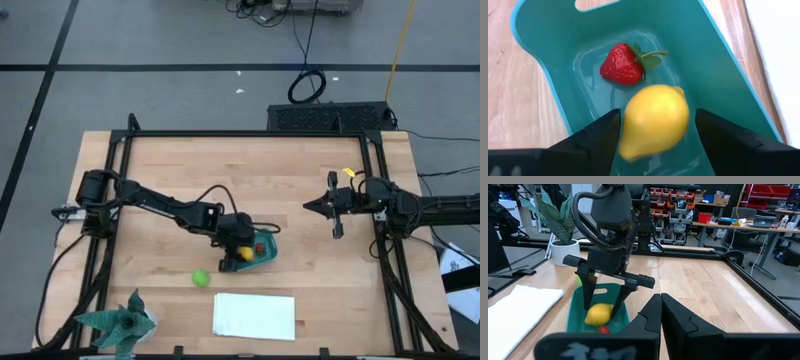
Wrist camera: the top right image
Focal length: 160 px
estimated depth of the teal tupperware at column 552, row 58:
103 mm
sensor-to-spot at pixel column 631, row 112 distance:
100 mm
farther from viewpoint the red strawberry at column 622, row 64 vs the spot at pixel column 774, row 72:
the spot at pixel column 774, row 72
